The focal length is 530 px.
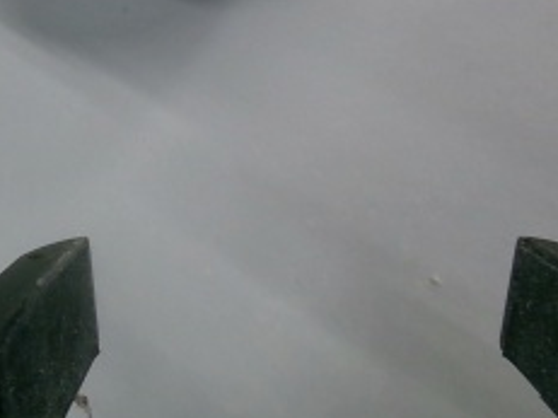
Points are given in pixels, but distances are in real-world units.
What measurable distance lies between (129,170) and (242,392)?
0.256 ft

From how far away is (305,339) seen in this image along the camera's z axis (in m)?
0.140

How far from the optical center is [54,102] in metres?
0.182

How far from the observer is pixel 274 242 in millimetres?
150

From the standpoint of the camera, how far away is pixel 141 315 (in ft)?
0.497

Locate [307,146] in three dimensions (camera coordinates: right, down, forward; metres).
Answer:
(0.008, -0.018, 0.158)

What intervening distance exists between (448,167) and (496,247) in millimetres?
25

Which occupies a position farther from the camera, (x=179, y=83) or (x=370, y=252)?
(x=179, y=83)

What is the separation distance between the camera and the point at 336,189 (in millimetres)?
152

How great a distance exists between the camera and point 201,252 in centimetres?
15.4

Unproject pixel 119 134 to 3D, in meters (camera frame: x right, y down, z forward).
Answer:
(-0.053, -0.025, 0.172)

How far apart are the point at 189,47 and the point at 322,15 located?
0.045 meters

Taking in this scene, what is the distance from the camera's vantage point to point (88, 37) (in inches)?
7.38

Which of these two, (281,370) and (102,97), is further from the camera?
(102,97)

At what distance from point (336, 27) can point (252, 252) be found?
7.6 cm

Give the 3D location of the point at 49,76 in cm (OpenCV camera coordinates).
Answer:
(-8.2, -4.7, 18.6)

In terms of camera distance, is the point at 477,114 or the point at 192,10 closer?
the point at 477,114

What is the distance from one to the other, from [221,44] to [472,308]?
11.2 cm

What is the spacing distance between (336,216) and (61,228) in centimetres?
8.8

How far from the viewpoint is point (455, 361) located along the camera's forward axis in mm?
132

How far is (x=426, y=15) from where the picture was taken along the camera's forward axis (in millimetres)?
164
